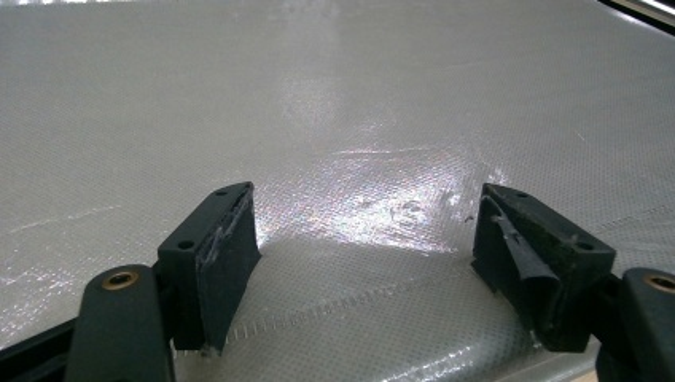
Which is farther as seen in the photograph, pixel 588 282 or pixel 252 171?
pixel 252 171

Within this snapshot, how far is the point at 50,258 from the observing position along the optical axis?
0.450 feet

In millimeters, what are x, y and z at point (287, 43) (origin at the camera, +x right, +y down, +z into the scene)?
(-41, -120, 281)

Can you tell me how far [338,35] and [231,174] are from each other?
174 mm

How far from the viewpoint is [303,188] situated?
6.93 inches

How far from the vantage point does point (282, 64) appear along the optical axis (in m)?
0.258

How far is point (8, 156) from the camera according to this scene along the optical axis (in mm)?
182

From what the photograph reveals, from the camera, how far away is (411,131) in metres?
0.208

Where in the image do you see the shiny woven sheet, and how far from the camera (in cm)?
(333, 120), 21.5 cm

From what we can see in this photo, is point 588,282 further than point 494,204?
No

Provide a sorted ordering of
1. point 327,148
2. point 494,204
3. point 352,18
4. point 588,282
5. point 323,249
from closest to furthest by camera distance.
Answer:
point 588,282, point 494,204, point 323,249, point 327,148, point 352,18

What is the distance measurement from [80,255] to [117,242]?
0.52 inches

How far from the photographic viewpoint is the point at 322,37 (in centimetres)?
29.0

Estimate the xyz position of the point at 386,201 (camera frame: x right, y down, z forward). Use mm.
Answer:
(24, 5, 169)

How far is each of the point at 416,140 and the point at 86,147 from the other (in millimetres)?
187

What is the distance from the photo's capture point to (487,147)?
198mm

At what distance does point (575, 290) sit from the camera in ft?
0.243

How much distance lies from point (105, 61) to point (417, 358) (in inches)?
11.03
